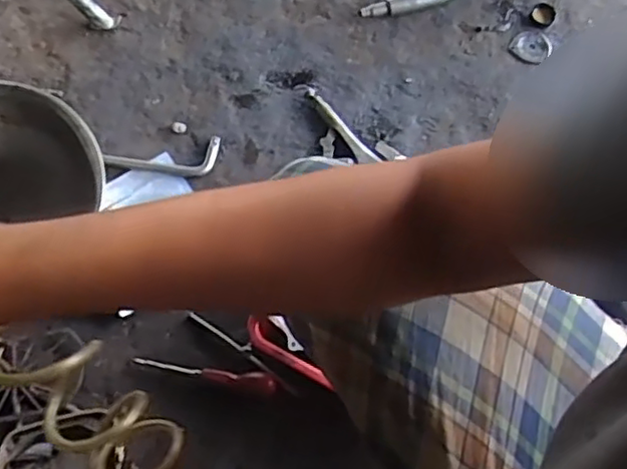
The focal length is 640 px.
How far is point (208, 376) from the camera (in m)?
0.785
